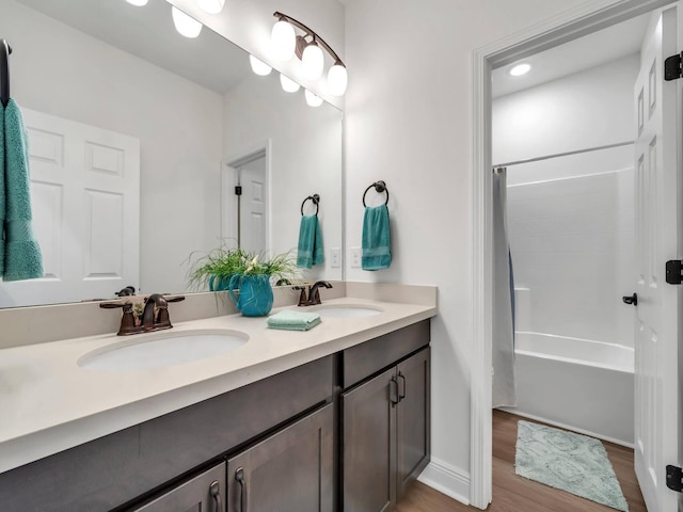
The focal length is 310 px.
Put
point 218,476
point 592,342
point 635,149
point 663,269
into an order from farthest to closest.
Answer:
point 592,342
point 635,149
point 663,269
point 218,476

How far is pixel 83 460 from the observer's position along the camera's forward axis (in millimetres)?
496

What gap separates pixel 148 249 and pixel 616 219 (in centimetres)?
313

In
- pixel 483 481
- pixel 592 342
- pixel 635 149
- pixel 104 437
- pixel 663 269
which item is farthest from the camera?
pixel 592 342

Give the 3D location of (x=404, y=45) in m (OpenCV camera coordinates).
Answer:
(0.34, -1.12, 1.67)

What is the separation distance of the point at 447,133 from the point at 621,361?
225 centimetres

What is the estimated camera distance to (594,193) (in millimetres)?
2527

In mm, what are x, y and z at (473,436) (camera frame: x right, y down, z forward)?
(586, 805, 1395)

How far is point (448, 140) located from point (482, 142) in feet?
0.54

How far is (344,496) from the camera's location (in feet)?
3.24

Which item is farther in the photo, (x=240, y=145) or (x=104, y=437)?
(x=240, y=145)

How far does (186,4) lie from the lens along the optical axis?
3.98 ft

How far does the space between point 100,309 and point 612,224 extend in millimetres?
3257

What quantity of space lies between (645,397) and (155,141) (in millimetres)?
2264

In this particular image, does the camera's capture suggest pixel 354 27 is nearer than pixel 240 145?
No

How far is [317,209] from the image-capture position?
5.96ft

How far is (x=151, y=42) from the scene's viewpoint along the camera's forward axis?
111cm

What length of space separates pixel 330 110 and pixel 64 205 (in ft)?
4.67

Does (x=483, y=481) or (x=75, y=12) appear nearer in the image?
(x=75, y=12)

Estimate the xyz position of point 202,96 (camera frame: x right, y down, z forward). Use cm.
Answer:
(-56, -64, 125)

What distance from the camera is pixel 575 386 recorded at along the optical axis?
1.99m

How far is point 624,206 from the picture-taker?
2404 millimetres

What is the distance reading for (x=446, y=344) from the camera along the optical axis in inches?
59.6
